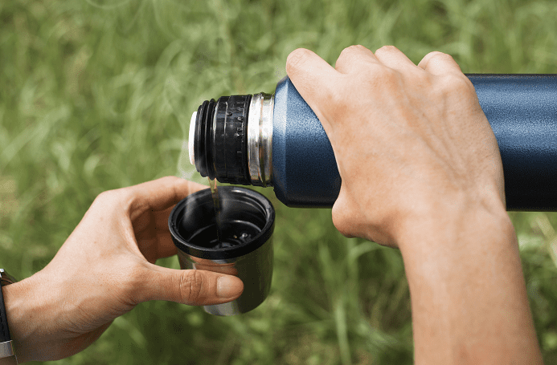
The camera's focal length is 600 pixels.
range delta point x=60, y=277 minus the black ribbed stopper at pixel x=223, y=139 - 7.0 centimeters.
range offset the cup rim at pixel x=227, y=250 behind point x=421, y=102 - 5.4 centimeters.
point x=494, y=196 depth value - 28.3 centimeters.
dist the textured blue metal body at pixel x=301, y=152 to point x=421, y=102 - 6.7 centimeters.
